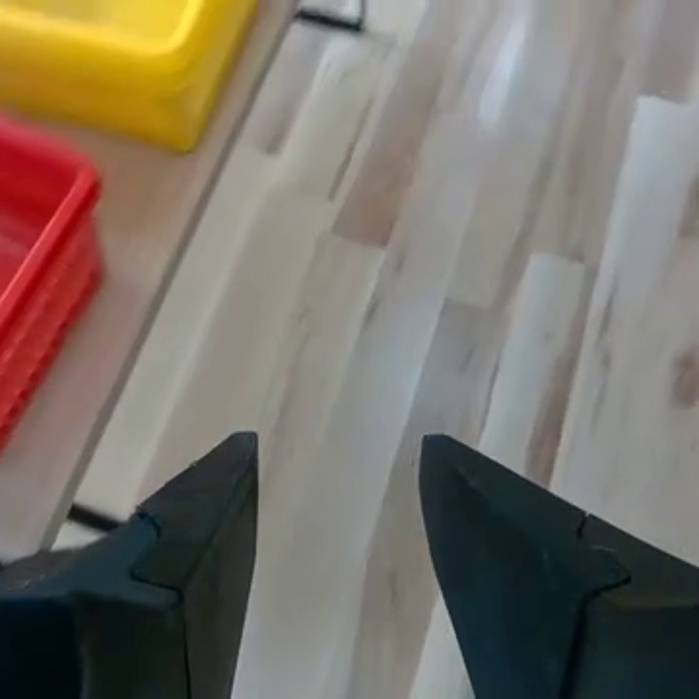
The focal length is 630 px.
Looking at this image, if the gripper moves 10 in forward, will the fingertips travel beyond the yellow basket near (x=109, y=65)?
Yes.
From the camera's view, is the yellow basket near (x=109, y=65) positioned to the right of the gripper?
No.
